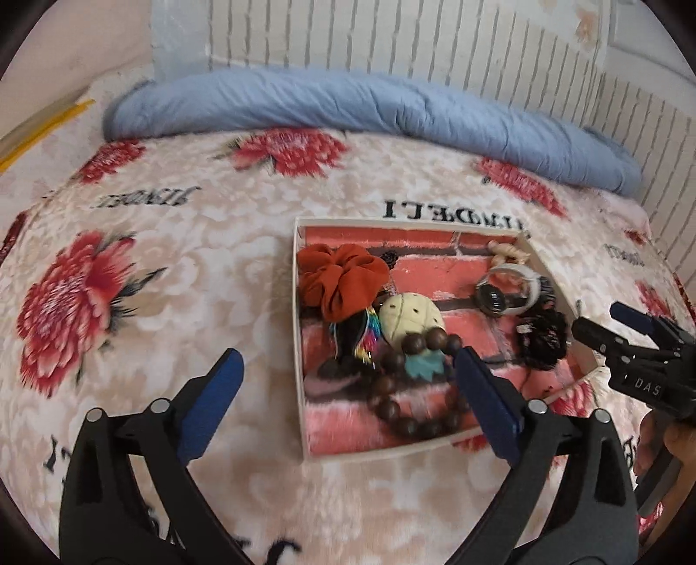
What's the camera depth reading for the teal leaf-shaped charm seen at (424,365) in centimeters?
20.6 cm
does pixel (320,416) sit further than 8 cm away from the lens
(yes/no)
yes
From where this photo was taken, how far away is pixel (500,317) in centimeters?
26.9 cm
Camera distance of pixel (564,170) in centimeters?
61.1 cm
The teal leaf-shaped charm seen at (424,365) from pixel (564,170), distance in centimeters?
87.0 cm
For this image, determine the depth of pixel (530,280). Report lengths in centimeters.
24.3 cm
